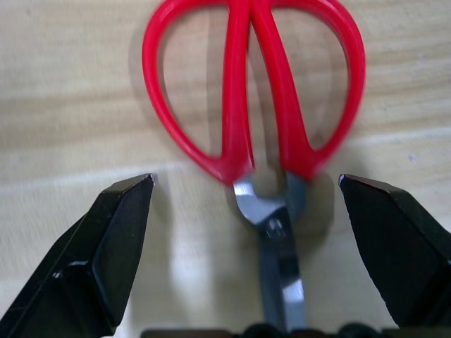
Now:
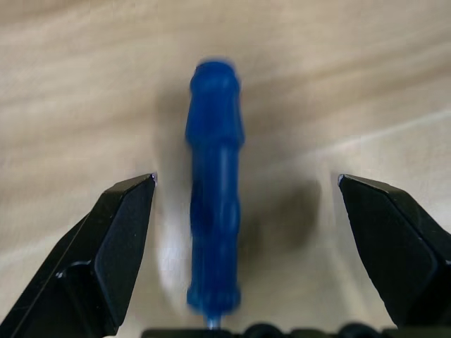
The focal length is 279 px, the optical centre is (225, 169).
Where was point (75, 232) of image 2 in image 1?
on the gripper
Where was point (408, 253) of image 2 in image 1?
on the gripper
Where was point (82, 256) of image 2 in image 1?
on the gripper
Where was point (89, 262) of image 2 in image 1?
on the gripper
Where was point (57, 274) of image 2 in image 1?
on the gripper
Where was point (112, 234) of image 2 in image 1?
on the gripper
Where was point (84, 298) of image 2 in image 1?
on the gripper
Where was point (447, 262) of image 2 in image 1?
on the gripper
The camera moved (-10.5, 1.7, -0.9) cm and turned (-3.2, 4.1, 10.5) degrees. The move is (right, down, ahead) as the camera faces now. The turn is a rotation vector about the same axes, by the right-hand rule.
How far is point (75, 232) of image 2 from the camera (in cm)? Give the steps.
Same point in image 1: it moves with the camera, so can't triangulate
Estimated depth ≈ 6.8 cm
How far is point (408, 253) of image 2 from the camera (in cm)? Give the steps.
Same point in image 1: it moves with the camera, so can't triangulate
Estimated depth ≈ 6.8 cm
